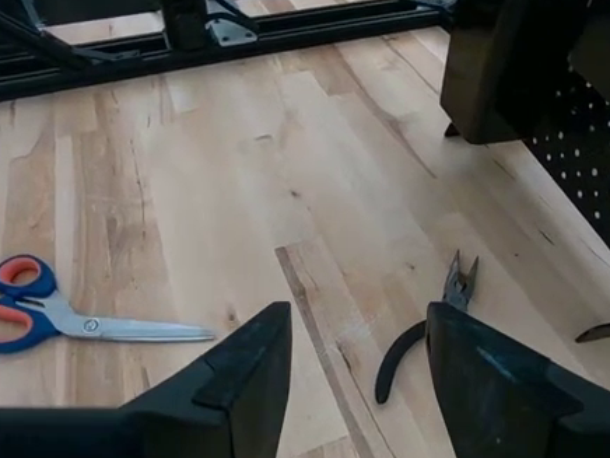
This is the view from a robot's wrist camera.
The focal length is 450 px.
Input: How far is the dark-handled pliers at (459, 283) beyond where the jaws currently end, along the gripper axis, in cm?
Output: ~23 centimeters
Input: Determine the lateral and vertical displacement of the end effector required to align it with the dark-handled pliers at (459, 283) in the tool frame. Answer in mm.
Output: right: 104 millimeters / down: 107 millimeters
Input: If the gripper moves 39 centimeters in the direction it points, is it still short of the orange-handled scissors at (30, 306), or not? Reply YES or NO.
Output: NO
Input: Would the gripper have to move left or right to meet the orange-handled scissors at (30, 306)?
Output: left
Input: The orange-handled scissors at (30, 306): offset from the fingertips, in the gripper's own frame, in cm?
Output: left: 23 centimeters / down: 11 centimeters / forward: 20 centimeters
